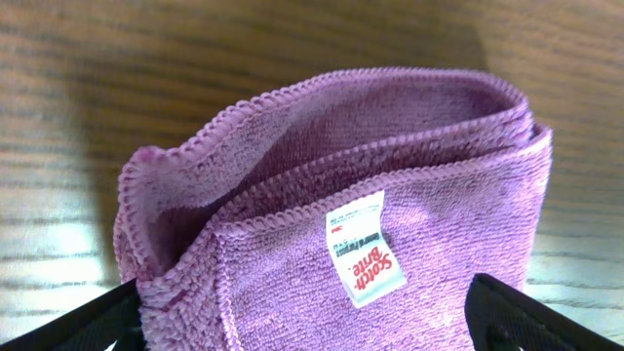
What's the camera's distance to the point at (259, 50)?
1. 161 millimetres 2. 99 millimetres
2. 99 millimetres

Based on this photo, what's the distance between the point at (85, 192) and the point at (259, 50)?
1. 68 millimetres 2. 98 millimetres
1. 68 millimetres

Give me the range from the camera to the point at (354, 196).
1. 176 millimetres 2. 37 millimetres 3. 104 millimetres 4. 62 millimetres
3. 104 millimetres

